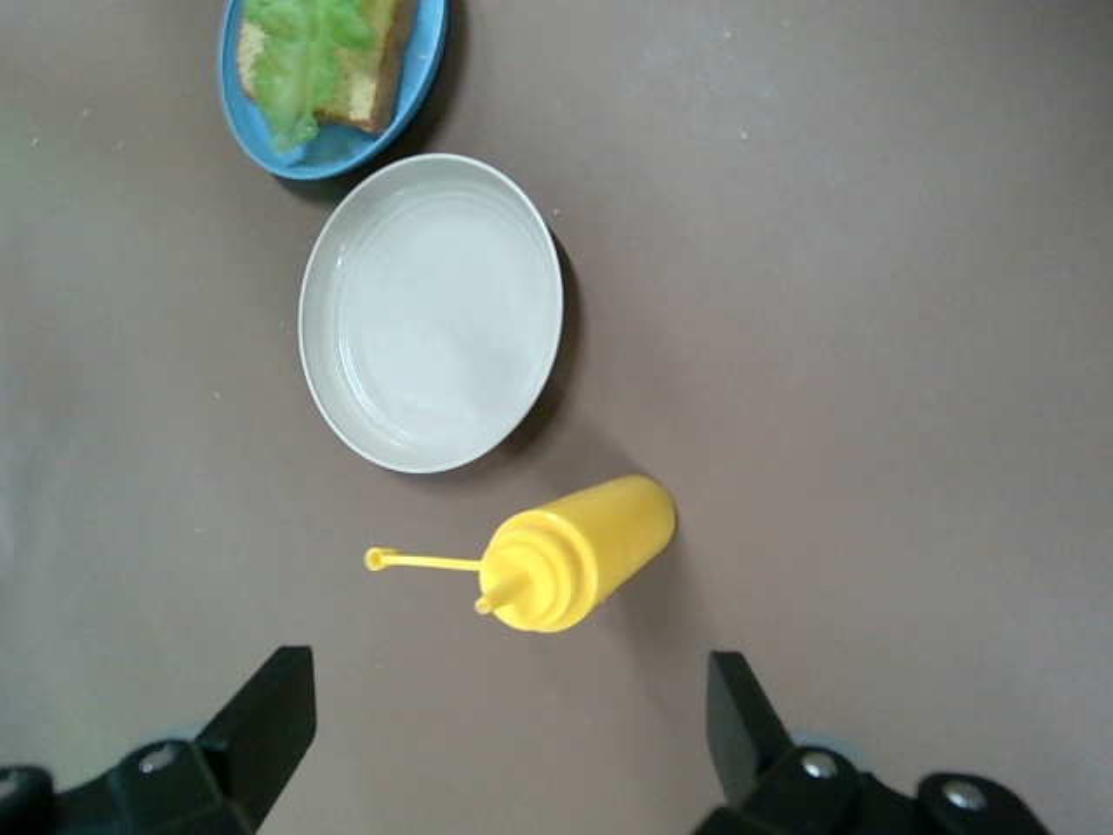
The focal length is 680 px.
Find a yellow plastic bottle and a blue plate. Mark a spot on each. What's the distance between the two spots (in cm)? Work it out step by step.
Yellow plastic bottle: at (553, 561), depth: about 24.8 cm
Blue plate: at (341, 146), depth: about 46.8 cm
Gap across the image: about 28.6 cm
Depth gap = 46.8 - 24.8 = 22.0 cm
Straight-line distance = sqrt(gap across the image^2 + depth gap^2) = sqrt(28.6^2 + 22.0^2) = 36.1 cm
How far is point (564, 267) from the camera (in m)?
0.406
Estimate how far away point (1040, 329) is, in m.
0.307
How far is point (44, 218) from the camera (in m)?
0.623
